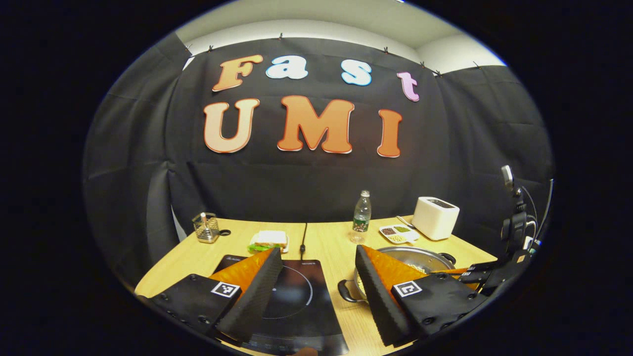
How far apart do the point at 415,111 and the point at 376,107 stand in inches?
11.32

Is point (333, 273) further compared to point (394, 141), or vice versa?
point (394, 141)

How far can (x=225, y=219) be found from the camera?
70.1 cm

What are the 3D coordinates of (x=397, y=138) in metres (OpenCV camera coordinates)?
(0.452, -0.253, 0.764)

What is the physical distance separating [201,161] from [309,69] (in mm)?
796

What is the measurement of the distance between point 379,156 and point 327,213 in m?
0.437

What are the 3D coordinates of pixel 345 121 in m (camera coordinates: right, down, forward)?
(0.146, -0.317, 0.717)

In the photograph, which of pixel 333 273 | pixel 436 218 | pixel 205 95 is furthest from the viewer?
pixel 205 95

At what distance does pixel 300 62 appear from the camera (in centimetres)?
63.4

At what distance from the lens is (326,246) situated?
532mm

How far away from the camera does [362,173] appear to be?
2.567 ft

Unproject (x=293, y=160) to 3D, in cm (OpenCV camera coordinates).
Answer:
(-10.8, -9.6, 73.3)

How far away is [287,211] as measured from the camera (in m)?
0.792

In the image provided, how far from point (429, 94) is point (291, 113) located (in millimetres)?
965

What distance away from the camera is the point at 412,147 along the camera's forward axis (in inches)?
31.01

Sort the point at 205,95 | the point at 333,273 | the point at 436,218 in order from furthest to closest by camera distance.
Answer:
the point at 205,95 > the point at 436,218 > the point at 333,273

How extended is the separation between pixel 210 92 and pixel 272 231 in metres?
0.876

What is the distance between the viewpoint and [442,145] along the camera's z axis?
818 millimetres

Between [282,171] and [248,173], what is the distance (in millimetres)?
174

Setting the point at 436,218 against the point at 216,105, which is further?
the point at 216,105

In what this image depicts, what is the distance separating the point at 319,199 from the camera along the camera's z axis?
0.790 metres

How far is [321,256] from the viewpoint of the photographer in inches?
18.41
